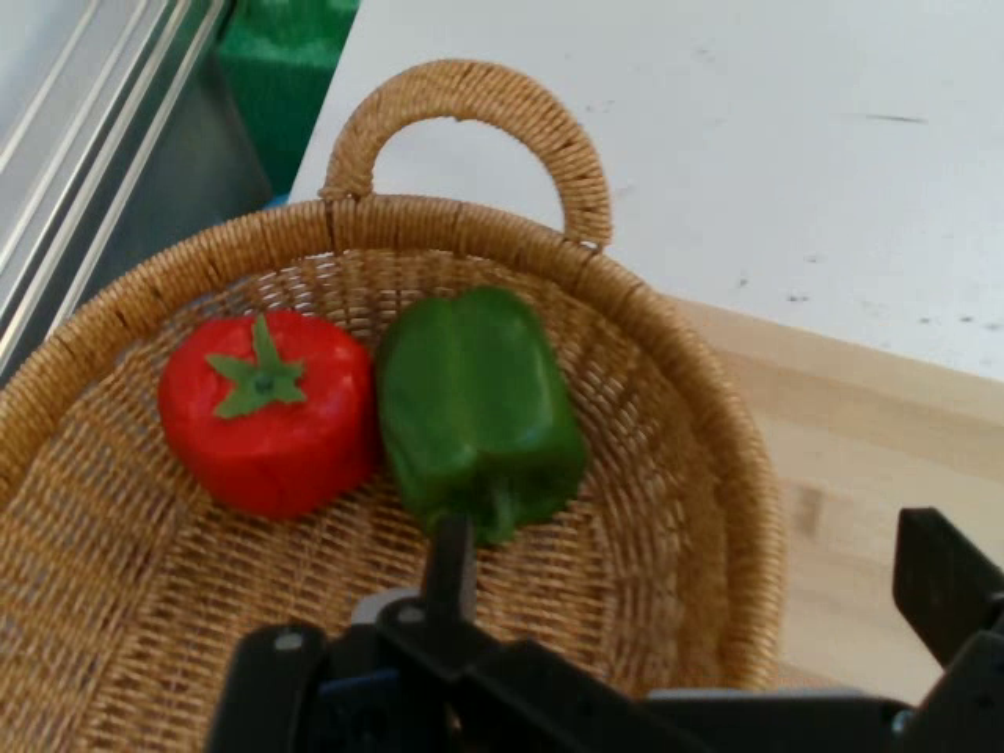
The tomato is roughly 7.2 centimeters across.
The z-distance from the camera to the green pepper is 31.1 centimeters.
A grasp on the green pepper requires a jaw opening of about 6.5 centimeters.
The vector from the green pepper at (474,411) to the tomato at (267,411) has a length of 7.0 centimeters.
